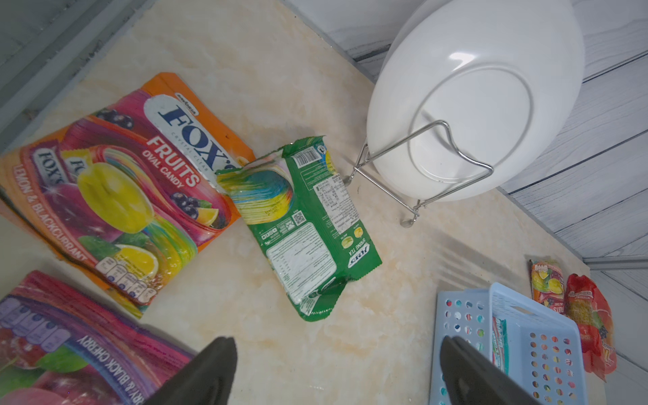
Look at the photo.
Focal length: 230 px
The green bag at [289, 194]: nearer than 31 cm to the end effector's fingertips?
yes
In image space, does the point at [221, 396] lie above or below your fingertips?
below
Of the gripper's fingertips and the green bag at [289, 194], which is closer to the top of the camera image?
the green bag at [289, 194]
